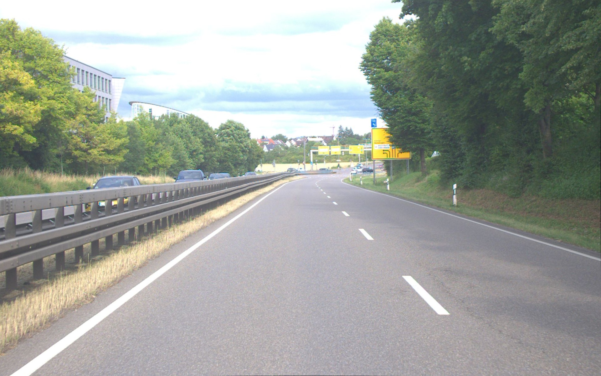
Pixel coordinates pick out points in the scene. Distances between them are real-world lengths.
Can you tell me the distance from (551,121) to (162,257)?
97.3ft

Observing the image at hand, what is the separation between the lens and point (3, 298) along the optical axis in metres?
12.4

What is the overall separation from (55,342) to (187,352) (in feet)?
4.10

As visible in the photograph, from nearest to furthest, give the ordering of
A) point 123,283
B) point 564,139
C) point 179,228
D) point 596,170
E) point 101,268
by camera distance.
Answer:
1. point 123,283
2. point 101,268
3. point 179,228
4. point 596,170
5. point 564,139

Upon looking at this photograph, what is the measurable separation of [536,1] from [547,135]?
1404 centimetres

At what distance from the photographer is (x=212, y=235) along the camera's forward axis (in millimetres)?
24498

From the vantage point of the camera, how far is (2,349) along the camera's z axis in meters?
8.78

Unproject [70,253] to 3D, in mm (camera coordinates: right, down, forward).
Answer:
(-3309, 1003, 15582)

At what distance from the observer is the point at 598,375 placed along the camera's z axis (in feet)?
26.3

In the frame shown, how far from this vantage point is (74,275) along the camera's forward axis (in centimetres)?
1488

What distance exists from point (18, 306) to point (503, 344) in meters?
5.21

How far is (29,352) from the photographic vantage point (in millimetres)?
8958

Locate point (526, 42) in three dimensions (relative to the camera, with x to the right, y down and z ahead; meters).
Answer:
(7.85, -4.83, 36.95)

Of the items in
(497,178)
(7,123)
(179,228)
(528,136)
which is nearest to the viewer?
(179,228)

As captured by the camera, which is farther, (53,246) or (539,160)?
(539,160)

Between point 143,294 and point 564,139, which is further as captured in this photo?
point 564,139

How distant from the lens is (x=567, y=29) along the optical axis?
33645mm

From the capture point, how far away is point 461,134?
2680 inches

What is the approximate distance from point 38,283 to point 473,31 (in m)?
33.8

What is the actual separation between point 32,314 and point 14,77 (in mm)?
64538

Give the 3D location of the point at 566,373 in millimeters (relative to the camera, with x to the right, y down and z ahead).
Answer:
(2028, 1425, 8113)

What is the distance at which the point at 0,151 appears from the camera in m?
77.0

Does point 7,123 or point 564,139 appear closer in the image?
point 564,139
